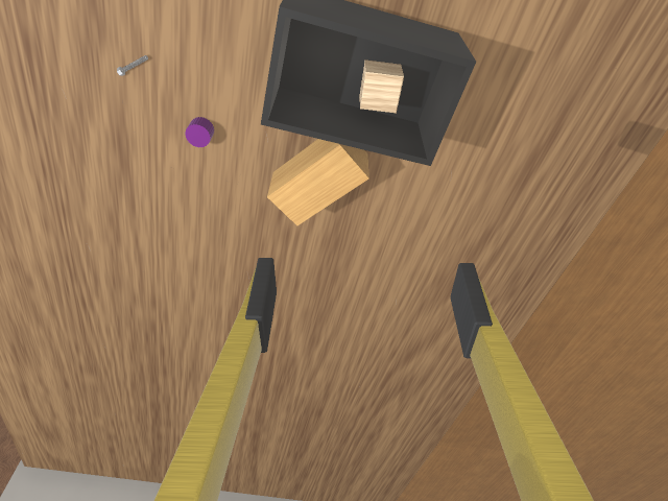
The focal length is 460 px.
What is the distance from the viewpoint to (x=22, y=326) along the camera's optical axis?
0.623 m

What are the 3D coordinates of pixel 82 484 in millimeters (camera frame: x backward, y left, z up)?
(-888, 480, -448)

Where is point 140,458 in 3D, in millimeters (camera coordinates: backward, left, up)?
(-856, 356, -383)

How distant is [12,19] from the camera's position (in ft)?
1.235

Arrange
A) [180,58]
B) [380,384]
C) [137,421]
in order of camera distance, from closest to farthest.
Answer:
[180,58], [380,384], [137,421]

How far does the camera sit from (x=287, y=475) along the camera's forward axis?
881 mm

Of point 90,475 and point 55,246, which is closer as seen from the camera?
point 55,246

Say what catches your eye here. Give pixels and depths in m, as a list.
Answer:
- bolt (130,66): 0.393 m
- cap (199,132): 0.417 m
- bin (337,74): 0.394 m
- block (381,86): 0.369 m

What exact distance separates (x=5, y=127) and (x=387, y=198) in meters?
0.372

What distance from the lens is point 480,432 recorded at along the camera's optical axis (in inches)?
86.22

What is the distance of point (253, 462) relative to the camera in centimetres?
85.3

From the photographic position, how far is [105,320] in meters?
0.611

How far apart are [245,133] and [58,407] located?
0.603 m

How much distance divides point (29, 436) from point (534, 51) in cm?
95.8

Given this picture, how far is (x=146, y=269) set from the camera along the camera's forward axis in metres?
0.550

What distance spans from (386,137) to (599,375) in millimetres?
1916

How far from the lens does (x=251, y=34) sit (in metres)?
0.379

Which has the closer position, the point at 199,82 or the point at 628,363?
the point at 199,82
